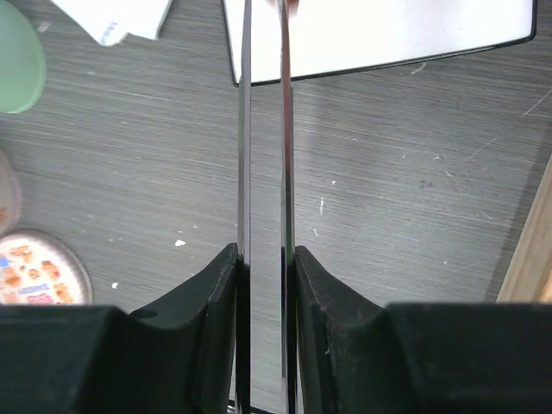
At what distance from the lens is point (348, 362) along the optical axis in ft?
0.175

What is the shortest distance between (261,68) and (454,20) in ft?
0.460

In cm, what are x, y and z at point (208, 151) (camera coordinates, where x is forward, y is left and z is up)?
(31.8, 5.9, 5.6)

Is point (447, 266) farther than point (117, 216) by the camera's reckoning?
No

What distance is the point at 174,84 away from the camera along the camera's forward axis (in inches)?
12.02

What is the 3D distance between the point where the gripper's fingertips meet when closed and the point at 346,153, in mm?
173

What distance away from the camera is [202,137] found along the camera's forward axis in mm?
315

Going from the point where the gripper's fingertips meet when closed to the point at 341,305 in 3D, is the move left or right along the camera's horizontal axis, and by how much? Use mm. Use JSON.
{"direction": "right", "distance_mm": 19}

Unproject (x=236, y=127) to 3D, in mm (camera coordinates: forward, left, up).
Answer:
(306, 31, 76)

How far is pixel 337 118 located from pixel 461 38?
10.2 centimetres

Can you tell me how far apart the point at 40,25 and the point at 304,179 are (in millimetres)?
285

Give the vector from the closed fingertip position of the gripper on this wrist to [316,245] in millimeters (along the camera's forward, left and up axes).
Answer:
(175, -45, -15)

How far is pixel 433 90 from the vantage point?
0.266 meters

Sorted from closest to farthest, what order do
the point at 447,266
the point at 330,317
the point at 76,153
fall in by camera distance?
the point at 330,317 < the point at 447,266 < the point at 76,153

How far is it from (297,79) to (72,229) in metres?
0.297

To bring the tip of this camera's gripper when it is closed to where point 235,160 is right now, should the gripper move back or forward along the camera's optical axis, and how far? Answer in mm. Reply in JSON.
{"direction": "forward", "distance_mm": 166}

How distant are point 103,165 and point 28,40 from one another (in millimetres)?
127

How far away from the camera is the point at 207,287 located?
0.094 metres

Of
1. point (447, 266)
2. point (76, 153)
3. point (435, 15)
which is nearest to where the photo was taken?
point (435, 15)

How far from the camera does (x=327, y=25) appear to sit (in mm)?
252

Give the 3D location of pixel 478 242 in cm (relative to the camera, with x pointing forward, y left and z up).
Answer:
(29.3, -18.0, -2.8)

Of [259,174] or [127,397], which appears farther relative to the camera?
[259,174]

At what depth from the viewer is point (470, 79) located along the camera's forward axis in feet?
0.847

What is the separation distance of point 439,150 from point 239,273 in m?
0.225

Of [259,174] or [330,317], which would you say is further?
[259,174]

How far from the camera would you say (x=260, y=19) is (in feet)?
0.852

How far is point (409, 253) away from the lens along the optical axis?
0.308 metres
